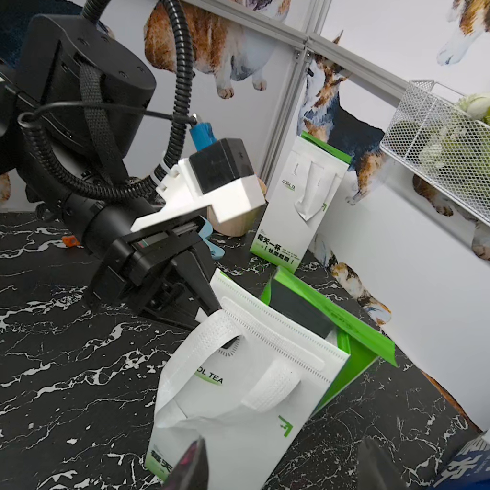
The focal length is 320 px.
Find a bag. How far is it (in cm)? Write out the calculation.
Position in the image: (239, 393)
Opposite edges: (165, 364), (289, 444)
Size in pixels = sqrt((289 - 165)**2 + (444 - 364)**2) = 148 px
Physical size ~ 12.2 cm
Depth = focal length * physical size / size in pixels = 320 * 12.2 / 148 = 26.4 cm
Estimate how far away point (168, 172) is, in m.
0.217
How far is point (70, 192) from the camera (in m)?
0.228
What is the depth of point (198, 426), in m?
0.295
